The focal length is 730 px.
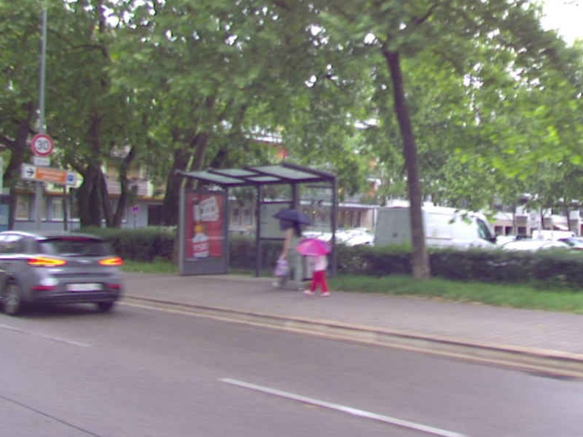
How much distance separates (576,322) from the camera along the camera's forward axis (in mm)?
10555

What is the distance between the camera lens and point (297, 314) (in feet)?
40.7

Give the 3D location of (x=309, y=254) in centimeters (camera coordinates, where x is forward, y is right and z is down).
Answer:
(1436, 38, 67)

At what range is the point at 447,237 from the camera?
2140cm

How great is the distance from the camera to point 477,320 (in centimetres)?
1105

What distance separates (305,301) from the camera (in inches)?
558

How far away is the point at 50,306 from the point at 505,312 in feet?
24.0

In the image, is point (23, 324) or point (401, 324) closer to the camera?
point (401, 324)

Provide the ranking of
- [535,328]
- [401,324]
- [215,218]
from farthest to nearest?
[215,218], [401,324], [535,328]

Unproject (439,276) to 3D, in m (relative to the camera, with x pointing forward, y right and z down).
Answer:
(17.83, 3.66, 1.38)

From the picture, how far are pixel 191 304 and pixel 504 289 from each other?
607cm

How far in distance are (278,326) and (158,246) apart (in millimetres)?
16180

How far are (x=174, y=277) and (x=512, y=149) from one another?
975cm

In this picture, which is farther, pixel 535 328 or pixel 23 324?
pixel 23 324

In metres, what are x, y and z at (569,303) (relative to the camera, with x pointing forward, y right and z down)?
(12.35, 4.87, 1.46)

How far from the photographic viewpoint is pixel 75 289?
12.4 m

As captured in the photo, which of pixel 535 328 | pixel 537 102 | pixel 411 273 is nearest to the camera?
pixel 535 328

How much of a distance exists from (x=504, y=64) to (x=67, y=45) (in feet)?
42.1

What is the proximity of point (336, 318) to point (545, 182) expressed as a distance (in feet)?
165

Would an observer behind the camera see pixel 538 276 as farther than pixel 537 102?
No

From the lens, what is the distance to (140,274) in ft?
43.2

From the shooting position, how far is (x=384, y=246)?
21140 mm

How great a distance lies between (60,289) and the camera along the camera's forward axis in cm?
1225
